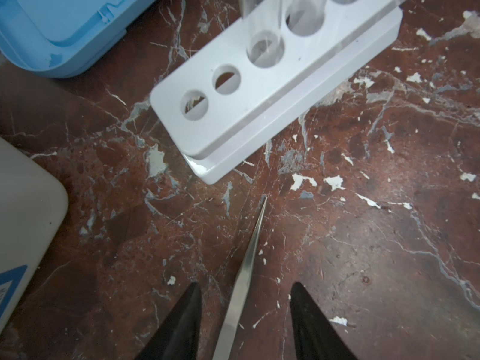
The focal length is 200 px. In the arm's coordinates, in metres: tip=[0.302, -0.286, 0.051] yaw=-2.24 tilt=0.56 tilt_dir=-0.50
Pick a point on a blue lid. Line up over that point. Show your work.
Blue lid: at (52, 36)
Going straight down, the gripper lands at: (251, 266)
Error right in the picture ≈ -0.145 m
Error up in the picture ≈ 0.152 m
Picture right, in the arm's axes = (cos(yaw), sin(yaw)) = (cos(-2.24), sin(-2.24)) = (-0.620, -0.784)
Picture up, in the arm's axes = (-sin(yaw), cos(yaw)) = (0.784, -0.620)
Move = error right × picture right + error up × picture up = -0.145 × (-0.620, -0.784) + 0.152 × (0.784, -0.620) = (0.209, 0.019) m
New position = tip + move = (0.302, -0.286) + (0.209, 0.019) = (0.511, -0.267) m
Length of the move = √(0.209² + 0.019²) = 0.210 m
Lined up before moving (within 0.02 m)? 0.210 ≥ 0.02, so no
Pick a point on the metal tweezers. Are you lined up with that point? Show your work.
Metal tweezers: at (240, 291)
Going straight down, the gripper lands at: (251, 266)
Error right in the picture ≈ -0.007 m
Error up in the picture ≈ -0.016 m
Picture right, in the arm's axes = (cos(yaw), sin(yaw)) = (cos(-2.24), sin(-2.24)) = (-0.620, -0.784)
Picture up, in the arm's axes = (-sin(yaw), cos(yaw)) = (0.784, -0.620)
Move = error right × picture right + error up × picture up = -0.007 × (-0.620, -0.784) + (-0.016) × (0.784, -0.620) = (-0.008, 0.015) m
New position = tip + move = (0.302, -0.286) + (-0.008, 0.015) = (0.294, -0.271) m
Length of the move = √((-0.008)² + 0.015²) = 0.017 m
Lined up (within 0.02 m)? 0.017 < 0.02, so yes
